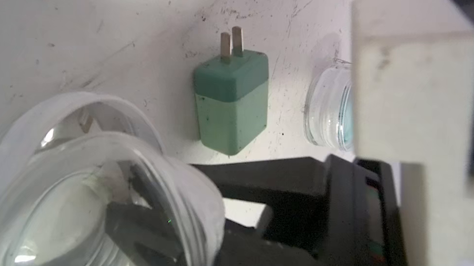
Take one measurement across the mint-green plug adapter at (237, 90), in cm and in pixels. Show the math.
Physical span ≈ 4.4 cm
Opposite edges: (193, 89), (268, 91)
Apparent span = √((268 - 193)² + (91 - 89)²) = 75 px
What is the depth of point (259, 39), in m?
0.230
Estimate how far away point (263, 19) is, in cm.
23.0
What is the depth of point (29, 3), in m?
0.109
